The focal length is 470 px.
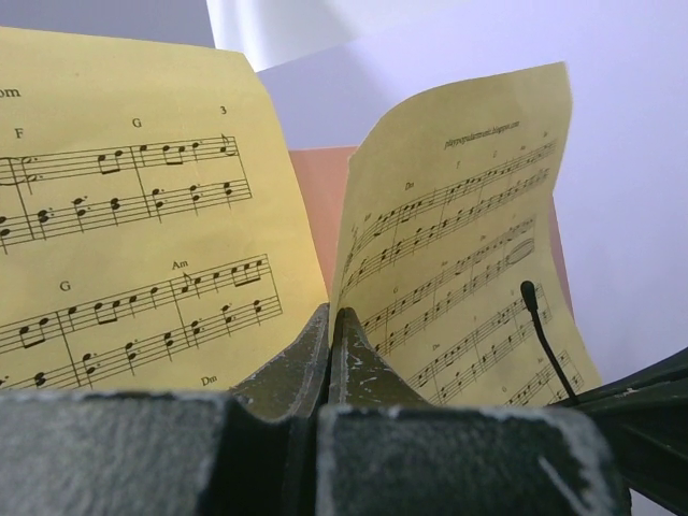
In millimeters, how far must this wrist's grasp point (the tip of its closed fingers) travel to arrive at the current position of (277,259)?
38

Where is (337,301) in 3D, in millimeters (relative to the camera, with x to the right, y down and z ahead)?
(-2, 13, 135)

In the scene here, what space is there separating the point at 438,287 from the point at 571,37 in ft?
1.675

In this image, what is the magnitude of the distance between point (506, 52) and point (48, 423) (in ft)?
2.152

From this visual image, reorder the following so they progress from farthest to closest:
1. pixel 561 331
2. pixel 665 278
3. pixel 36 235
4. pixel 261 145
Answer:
pixel 665 278 → pixel 561 331 → pixel 261 145 → pixel 36 235

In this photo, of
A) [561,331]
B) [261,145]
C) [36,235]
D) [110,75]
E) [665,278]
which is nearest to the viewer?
[36,235]

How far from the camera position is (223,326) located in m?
0.158

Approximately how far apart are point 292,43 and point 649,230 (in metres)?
0.581

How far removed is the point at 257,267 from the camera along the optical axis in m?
0.169

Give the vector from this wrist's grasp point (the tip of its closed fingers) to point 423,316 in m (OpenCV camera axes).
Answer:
(0.035, 0.006, 0.043)

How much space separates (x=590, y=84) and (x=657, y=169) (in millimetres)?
126

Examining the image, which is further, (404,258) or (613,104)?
(613,104)

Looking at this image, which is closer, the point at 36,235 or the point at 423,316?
the point at 36,235

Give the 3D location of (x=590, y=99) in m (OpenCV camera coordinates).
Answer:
(0.292, -0.187, 0.537)

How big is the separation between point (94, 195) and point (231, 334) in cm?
6.1

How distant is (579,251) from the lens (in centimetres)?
54.6

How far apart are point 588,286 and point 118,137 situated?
539mm

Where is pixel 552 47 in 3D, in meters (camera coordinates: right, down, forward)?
(0.255, -0.257, 0.558)

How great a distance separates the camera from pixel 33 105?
0.451ft

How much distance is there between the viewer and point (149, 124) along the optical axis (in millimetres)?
156

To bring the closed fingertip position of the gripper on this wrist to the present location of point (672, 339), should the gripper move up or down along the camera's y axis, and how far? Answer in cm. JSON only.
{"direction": "down", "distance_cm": 7.2}

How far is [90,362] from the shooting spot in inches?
5.28

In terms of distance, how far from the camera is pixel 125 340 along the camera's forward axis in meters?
0.140

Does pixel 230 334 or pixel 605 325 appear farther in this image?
pixel 605 325

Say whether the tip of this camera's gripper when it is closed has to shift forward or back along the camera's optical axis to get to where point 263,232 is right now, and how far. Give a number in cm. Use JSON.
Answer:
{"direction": "forward", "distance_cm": 2.3}

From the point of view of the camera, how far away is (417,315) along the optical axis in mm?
189

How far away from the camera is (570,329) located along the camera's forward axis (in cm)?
27.1
